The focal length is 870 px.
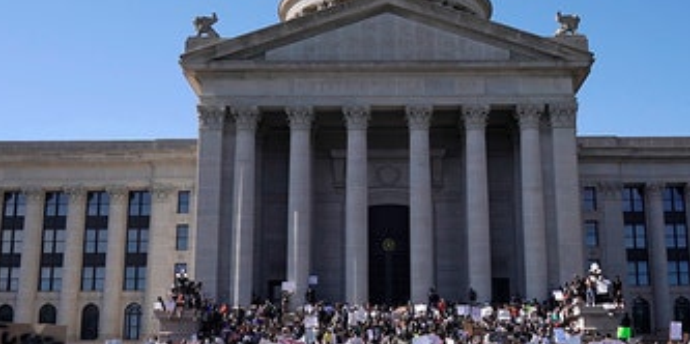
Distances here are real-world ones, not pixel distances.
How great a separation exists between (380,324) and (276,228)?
16238 millimetres

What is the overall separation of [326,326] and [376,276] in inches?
528

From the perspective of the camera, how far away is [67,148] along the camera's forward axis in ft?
206

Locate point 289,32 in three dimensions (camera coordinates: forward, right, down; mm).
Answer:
(51306, -3218, -8152)

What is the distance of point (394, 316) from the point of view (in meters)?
41.0

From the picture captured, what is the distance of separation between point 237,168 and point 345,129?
337 inches

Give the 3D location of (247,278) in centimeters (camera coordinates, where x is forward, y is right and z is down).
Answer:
(4751, -525, 580)

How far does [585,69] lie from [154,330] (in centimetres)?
3221

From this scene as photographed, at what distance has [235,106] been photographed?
50.2 meters

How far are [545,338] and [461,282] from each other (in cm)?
1810

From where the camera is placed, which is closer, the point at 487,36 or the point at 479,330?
the point at 479,330

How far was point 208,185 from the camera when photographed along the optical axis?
49.1 meters

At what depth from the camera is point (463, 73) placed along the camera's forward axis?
50.3 m

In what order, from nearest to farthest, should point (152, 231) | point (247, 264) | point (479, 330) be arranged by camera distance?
point (479, 330) → point (247, 264) → point (152, 231)

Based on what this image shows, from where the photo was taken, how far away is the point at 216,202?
48.8 meters

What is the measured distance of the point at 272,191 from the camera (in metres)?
54.5

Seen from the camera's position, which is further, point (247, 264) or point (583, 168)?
point (583, 168)

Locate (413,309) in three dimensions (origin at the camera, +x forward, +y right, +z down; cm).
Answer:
(4121, 328, 658)

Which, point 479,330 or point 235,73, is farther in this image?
point 235,73

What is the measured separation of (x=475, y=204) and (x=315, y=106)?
10.7m

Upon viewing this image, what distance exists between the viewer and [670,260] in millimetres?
60368

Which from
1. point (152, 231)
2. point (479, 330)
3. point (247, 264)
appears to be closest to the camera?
point (479, 330)

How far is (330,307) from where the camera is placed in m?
44.5
